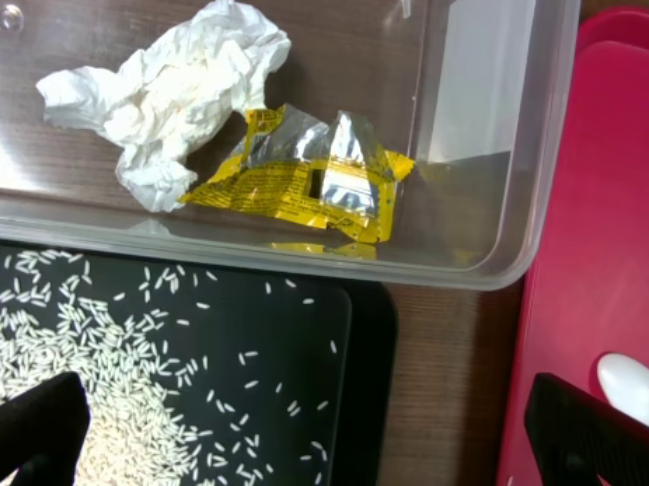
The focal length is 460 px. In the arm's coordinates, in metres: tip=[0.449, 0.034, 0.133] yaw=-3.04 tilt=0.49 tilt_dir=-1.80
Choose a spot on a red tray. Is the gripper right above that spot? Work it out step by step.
Red tray: pixel (641, 290)
Where the gripper would land: (261, 303)
Offset right in the image ≈ 0.233 m
Offset up in the image ≈ 0.002 m
Image right, in the arm's axes = (cos(yaw), sin(yaw)) = (cos(-3.04), sin(-3.04)) = (-0.995, -0.101)
Image up, in the arm's axes = (-sin(yaw), cos(yaw)) = (0.101, -0.995)
Move = offset right × image right + offset up × image up = 0.233 × (-0.995, -0.101) + 0.002 × (0.101, -0.995) = (-0.232, -0.026) m
Target = tip + move = (0.449, 0.034) + (-0.232, -0.026) = (0.217, 0.008) m
Length of the move = √((-0.232)² + (-0.026)²) = 0.233 m
Lined up (within 0.02 m)? 0.233 ≥ 0.02, so no
